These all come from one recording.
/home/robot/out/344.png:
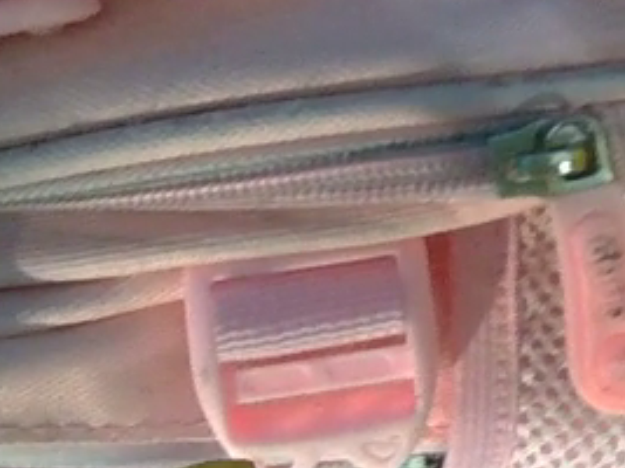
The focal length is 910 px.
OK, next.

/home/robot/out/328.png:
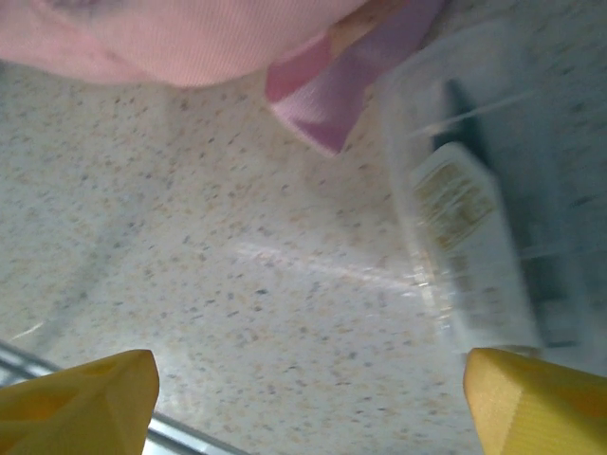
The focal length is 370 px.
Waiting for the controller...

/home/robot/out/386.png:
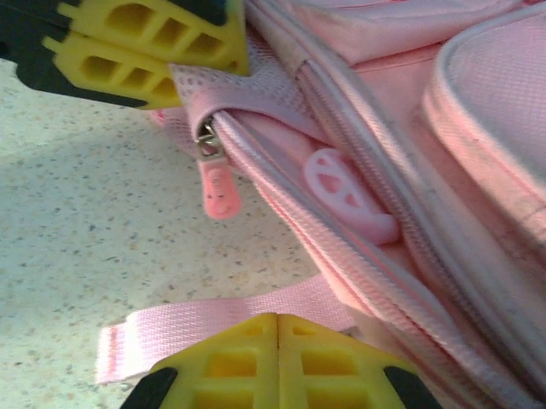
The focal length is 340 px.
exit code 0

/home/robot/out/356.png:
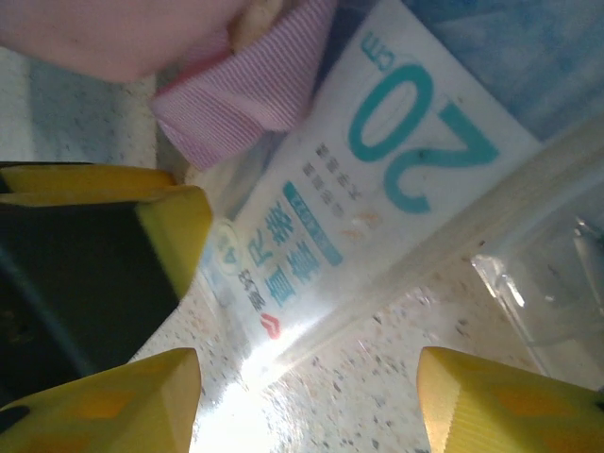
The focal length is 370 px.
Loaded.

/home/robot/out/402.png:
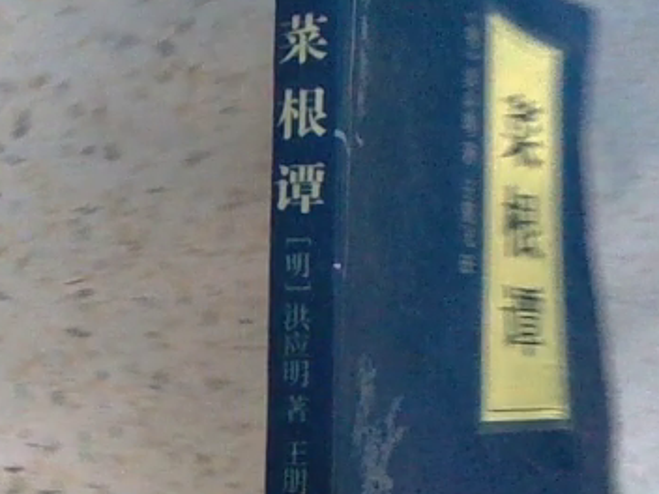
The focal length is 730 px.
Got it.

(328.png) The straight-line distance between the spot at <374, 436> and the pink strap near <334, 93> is 0.144 meters.
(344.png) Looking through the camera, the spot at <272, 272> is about 0.120 meters away.
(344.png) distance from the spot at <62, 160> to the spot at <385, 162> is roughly 0.040 meters
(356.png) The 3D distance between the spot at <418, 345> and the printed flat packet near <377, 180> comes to 0.050 meters.
